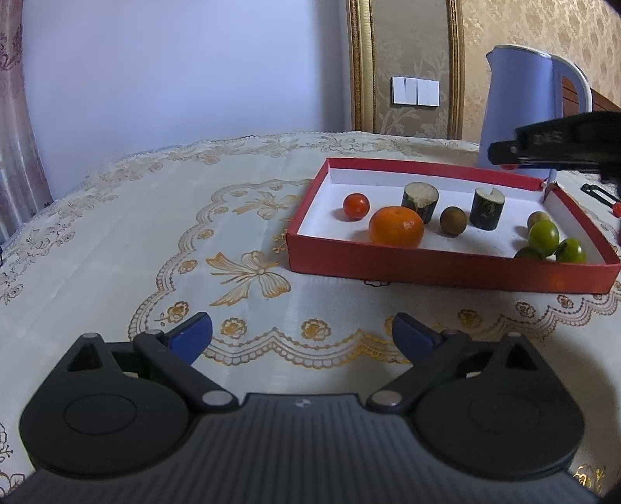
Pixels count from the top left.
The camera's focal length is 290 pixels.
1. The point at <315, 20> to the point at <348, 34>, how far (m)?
Around 0.138 m, point to point.
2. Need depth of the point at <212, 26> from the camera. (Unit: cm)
About 68.8 cm from the camera.
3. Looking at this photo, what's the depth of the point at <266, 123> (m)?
The depth is 0.890 m.
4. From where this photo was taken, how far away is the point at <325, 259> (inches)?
Maybe 8.2 in.
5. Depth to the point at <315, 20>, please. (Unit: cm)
About 71.8 cm from the camera.
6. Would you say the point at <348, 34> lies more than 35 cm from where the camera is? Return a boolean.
True
